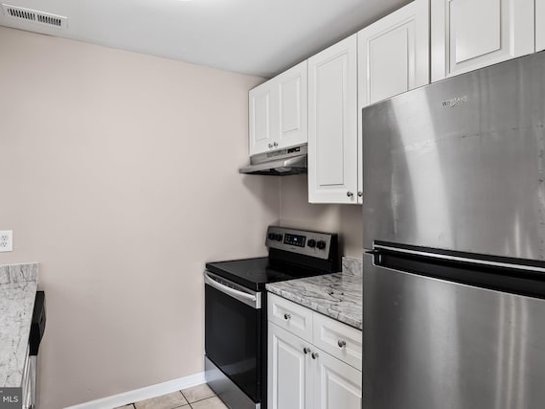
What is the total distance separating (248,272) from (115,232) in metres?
0.89

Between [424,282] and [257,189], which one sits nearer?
[424,282]

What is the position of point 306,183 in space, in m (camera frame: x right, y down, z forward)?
(0.25, -0.16, 2.70)

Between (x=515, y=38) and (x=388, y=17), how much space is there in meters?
0.58

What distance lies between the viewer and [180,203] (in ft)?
8.13

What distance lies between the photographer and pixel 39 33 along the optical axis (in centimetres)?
201

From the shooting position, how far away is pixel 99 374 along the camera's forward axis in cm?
220

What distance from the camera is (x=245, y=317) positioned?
2.08 metres

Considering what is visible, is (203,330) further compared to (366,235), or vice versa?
(203,330)

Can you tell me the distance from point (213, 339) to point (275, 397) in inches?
27.5

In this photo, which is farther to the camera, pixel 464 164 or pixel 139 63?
pixel 139 63

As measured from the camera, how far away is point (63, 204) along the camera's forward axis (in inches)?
82.5

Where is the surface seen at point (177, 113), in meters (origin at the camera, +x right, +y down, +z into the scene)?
(-0.66, -0.63, 2.46)

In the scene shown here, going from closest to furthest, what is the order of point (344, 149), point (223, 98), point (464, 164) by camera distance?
point (464, 164), point (344, 149), point (223, 98)

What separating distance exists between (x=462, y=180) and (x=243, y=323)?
1.55m

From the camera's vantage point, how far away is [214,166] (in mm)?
2616

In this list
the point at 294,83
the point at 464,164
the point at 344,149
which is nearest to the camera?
the point at 464,164

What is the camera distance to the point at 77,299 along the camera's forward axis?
2.14m

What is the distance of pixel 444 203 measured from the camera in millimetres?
931

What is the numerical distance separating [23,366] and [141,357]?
59.9 inches

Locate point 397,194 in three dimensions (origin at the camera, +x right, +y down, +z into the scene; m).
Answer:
(0.37, -0.03, 1.06)

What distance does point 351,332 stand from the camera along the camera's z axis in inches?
57.7

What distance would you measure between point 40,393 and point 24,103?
166 centimetres
